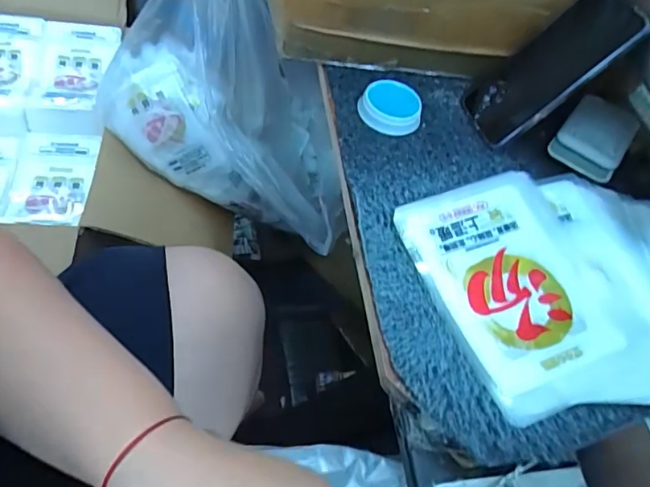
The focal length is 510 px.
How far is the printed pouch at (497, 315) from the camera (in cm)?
40.6
